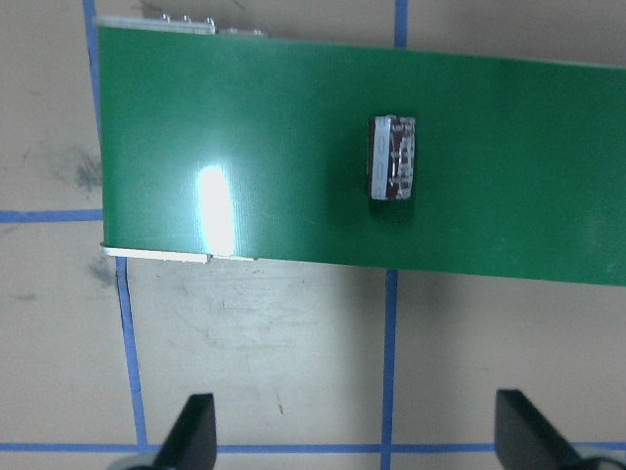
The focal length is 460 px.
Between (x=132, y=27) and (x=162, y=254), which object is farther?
(x=162, y=254)

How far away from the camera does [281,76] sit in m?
0.30

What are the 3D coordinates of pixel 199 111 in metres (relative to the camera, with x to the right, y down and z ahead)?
(-0.075, -0.082, 0.305)

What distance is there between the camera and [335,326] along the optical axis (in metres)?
0.42

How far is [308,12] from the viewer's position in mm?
353

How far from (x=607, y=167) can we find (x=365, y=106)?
0.17 m

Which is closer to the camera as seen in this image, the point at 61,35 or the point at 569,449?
the point at 569,449

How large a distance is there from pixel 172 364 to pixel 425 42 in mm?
356

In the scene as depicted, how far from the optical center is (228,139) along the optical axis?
309 mm

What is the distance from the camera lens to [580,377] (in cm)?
42.5

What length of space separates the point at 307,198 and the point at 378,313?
0.492ft

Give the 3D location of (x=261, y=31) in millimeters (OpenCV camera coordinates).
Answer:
(-40, -159, 357)

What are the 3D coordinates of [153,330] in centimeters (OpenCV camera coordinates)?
(-14.7, 8.8, 42.2)

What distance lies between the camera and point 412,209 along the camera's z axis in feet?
1.04

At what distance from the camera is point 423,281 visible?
0.41 m

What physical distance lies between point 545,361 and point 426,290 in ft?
0.44

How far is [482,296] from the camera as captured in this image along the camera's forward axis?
407 mm

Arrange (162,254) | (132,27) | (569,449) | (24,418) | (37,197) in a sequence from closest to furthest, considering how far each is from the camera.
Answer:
(569,449), (132,27), (162,254), (37,197), (24,418)

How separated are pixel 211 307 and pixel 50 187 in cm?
17.1

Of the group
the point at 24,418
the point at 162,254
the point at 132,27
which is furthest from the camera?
the point at 24,418

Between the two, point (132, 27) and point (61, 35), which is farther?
point (61, 35)

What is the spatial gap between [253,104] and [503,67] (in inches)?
6.50

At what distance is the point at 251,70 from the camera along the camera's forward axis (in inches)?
11.75
